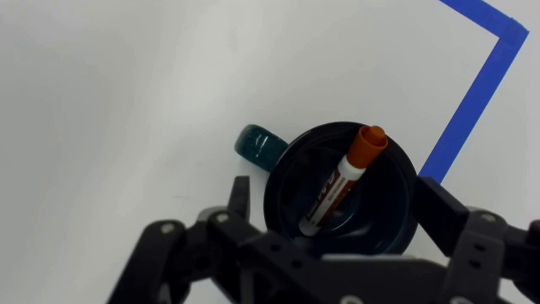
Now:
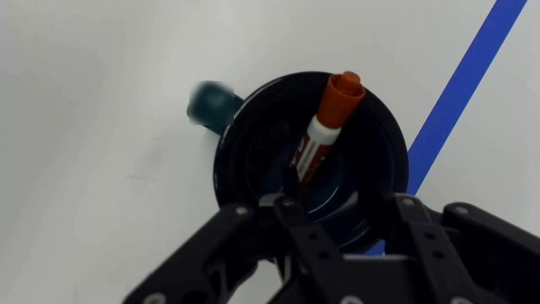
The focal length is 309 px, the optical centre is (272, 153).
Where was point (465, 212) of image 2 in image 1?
on the gripper
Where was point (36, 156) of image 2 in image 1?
[95, 179]
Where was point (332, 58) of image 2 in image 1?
[350, 95]
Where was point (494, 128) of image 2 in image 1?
[490, 157]
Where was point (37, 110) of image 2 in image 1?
[97, 139]
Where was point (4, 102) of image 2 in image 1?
[70, 132]
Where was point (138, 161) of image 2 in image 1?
[182, 184]
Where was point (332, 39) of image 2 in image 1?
[350, 79]
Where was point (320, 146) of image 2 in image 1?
[349, 181]
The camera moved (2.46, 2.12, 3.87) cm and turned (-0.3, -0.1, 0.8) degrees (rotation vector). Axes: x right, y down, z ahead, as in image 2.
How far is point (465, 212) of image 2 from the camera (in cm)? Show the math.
Match in image 1: it moves with the camera, so can't triangulate
Estimated depth ≈ 11.7 cm
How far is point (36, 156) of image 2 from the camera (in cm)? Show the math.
Match in image 1: (95, 179)
Lens distortion: small
With the camera's turn undone = (95, 179) rotated by (0.3, 0.1, -0.8) degrees = (96, 180)
Shift in x = 96 - 36 = 60 px
Pixels from centre = 96 - 272 = -176 px
Depth = (focal length * move right - pixels from centre * move ahead) / shift = (309 * 2.46 - (-176) * 3.87) / 60 = (760.14 - (-681.12)) / 60 = 1441.26 / 60 = 24.0 cm
